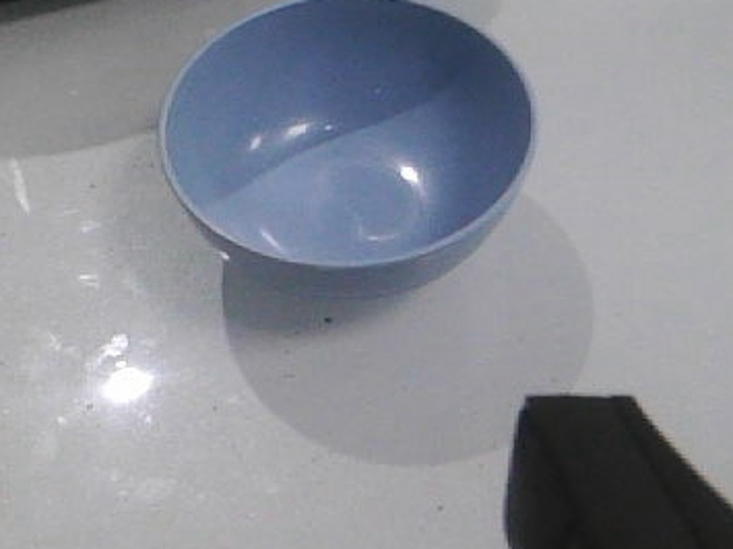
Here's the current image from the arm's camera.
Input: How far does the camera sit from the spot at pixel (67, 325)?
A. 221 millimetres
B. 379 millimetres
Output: B. 379 millimetres
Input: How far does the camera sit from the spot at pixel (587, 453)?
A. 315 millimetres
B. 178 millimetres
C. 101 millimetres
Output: C. 101 millimetres
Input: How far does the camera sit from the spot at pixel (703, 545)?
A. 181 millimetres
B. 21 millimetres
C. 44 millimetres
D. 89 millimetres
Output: D. 89 millimetres
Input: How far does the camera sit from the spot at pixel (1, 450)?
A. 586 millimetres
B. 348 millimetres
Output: B. 348 millimetres
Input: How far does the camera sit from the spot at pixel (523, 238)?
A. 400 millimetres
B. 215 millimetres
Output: A. 400 millimetres
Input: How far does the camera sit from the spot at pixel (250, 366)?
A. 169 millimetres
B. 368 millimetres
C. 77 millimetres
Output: B. 368 millimetres
